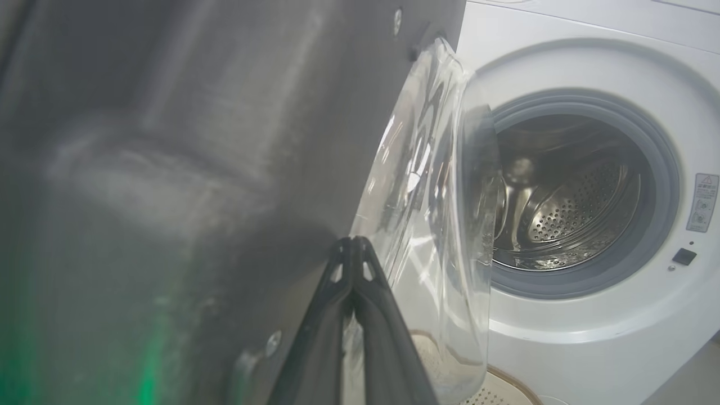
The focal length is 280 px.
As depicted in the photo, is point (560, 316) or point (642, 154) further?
point (560, 316)

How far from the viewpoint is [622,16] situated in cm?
29.8

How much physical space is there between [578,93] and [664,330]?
1.203ft

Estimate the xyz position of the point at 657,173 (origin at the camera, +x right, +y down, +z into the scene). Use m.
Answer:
(0.403, -0.031, 0.354)

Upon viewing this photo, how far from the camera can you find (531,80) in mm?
368

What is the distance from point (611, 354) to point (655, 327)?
78 mm

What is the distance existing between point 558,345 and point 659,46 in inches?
17.89

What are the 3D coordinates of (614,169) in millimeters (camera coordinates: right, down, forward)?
(373, -39, 390)

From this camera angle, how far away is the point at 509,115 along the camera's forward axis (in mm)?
396

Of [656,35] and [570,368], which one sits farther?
[570,368]

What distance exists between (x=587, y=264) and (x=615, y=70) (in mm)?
288

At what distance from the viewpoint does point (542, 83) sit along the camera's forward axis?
36.3cm

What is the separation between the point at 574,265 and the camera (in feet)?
1.44

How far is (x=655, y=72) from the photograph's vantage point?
12.01 inches

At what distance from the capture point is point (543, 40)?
346 millimetres

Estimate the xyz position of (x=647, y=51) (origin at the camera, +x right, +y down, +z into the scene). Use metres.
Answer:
(0.336, -0.168, 0.301)

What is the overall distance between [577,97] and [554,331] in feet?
1.23

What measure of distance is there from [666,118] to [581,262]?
23.4cm

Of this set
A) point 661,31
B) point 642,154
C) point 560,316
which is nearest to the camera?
point 661,31

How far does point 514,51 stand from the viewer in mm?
365

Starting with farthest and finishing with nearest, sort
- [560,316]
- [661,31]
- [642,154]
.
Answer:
[560,316] → [642,154] → [661,31]

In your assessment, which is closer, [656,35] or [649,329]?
[656,35]

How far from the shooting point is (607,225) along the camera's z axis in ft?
1.36
